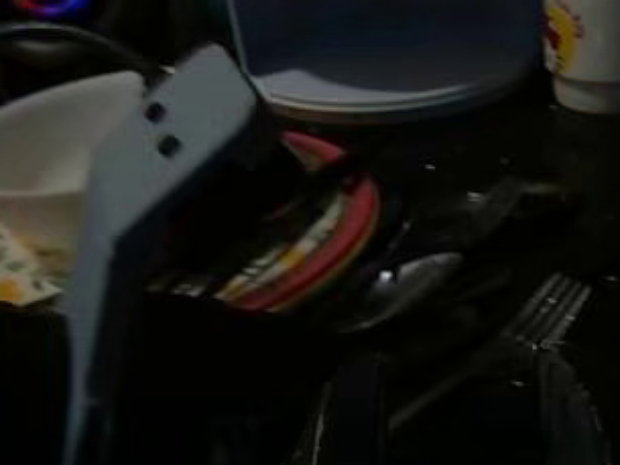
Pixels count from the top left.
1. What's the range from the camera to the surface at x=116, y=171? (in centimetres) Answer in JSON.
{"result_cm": 20.8}
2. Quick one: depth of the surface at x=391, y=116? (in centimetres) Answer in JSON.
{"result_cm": 52.8}
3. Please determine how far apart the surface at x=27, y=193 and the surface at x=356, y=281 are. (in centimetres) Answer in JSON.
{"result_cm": 14.2}
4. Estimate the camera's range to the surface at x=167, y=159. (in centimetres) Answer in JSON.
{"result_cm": 19.8}
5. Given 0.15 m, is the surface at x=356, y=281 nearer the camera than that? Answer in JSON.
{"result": false}
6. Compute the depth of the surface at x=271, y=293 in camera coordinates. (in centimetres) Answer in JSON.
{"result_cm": 34.1}
